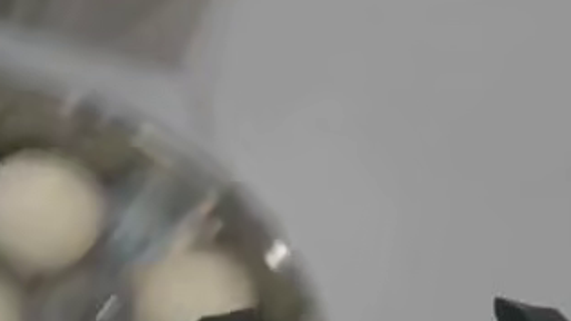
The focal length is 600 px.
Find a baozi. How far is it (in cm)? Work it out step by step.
Pixel: (35, 209)
Edges: (4, 256), (75, 162)
Size in pixels = √((75 − 4)² + (256 − 162)²) = 118 px
Actual size ≈ 7.2 cm
Distance = focal length × actual size ÷ size in pixels = 600 × 7.2 ÷ 118 = 36.6 cm
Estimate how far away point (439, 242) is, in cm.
55.8
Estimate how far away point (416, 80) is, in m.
0.607
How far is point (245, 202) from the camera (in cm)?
40.8
